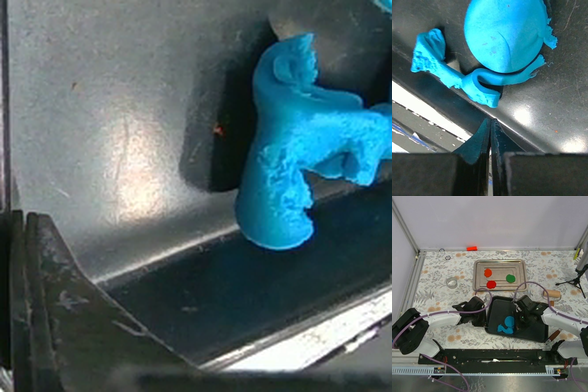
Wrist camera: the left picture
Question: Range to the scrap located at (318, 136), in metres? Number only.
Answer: 0.176

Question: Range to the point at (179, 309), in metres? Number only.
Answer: 0.183

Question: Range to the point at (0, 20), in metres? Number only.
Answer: 0.116

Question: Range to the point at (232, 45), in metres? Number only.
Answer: 0.166

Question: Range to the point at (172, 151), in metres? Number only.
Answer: 0.172

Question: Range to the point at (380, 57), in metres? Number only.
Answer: 0.203

